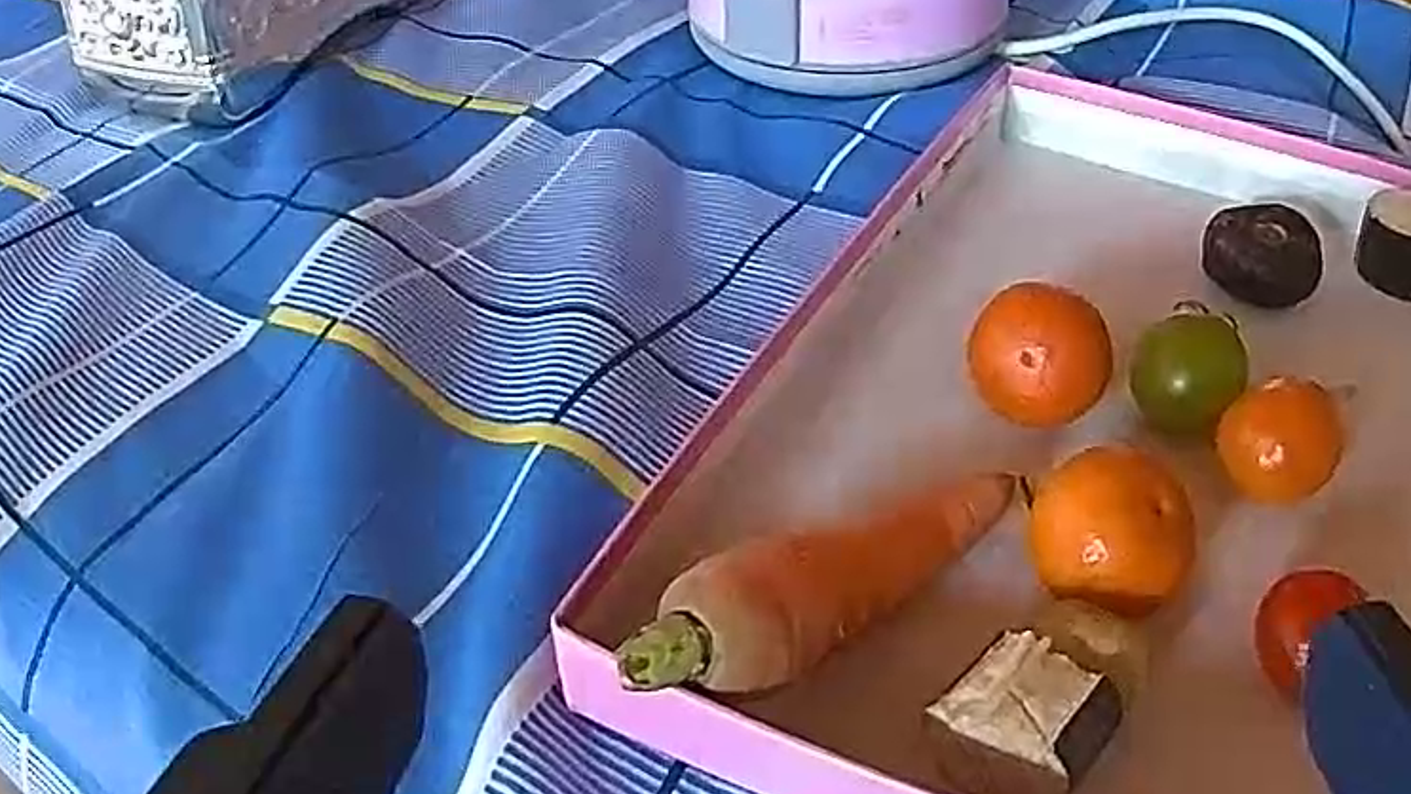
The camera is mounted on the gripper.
Scanning this photo from top to bottom, which of the red tomato at (x=1277, y=637) or the green fruit at (x=1193, y=363) do you reach last? -> the red tomato
Which side of the photo, top or bottom, should a crop start from so that the carrot at (x=760, y=612) disappears before the green fruit at (x=1193, y=363)? -> bottom
Suppose wrapping paper unrolled sideways across the frame reached the carrot at (x=760, y=612) first and the red tomato at (x=1277, y=637) second. Which edge, right or left, did it start at? -> left
Is the red tomato at (x=1277, y=637)'s center x pixel coordinate less than the carrot at (x=760, y=612)'s? -> no
